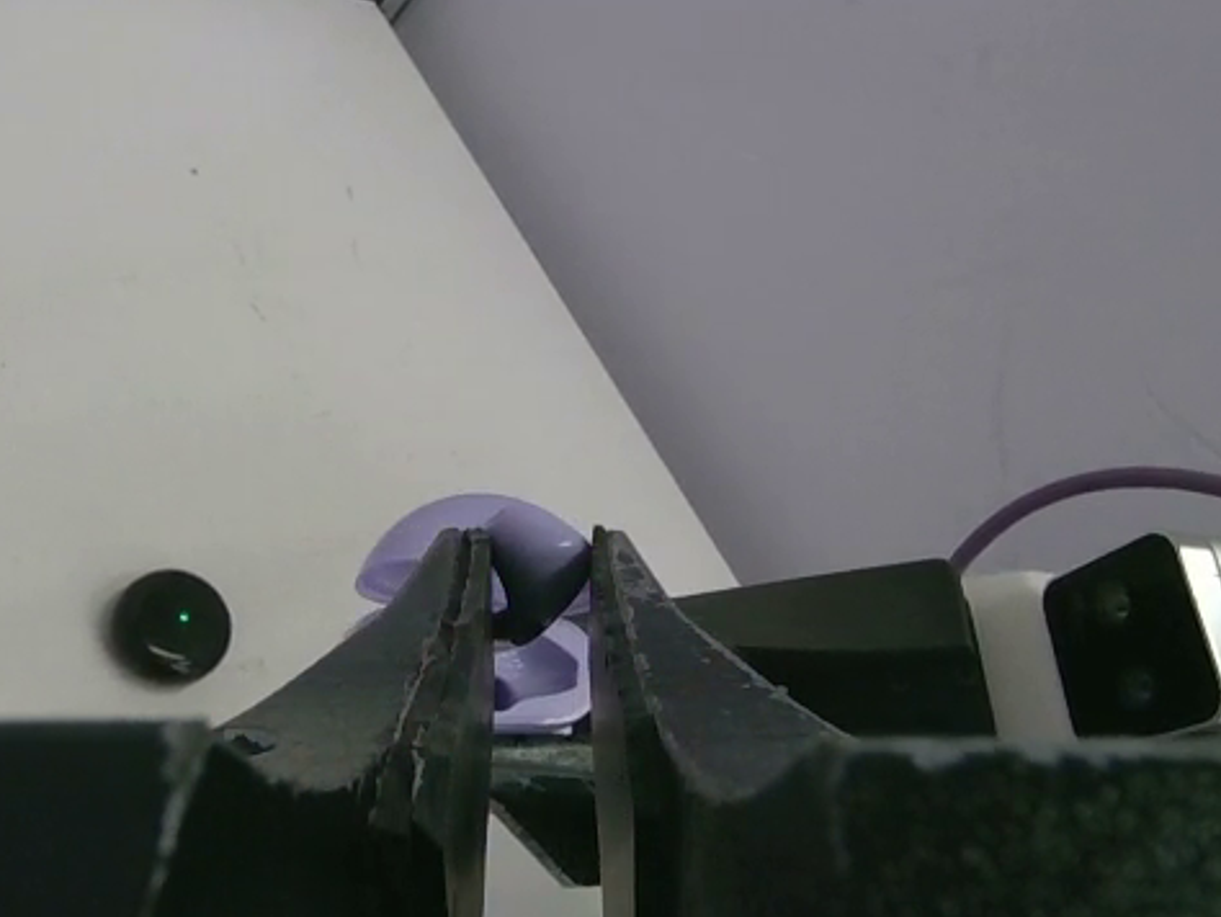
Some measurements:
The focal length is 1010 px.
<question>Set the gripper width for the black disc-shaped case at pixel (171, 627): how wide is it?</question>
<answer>Something like 4.7 centimeters.</answer>
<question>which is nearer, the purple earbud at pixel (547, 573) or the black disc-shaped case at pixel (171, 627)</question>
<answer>The purple earbud is the nearer one.</answer>
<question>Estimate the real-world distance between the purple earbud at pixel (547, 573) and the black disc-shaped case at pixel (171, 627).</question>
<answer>The distance is about 30.5 centimeters.</answer>
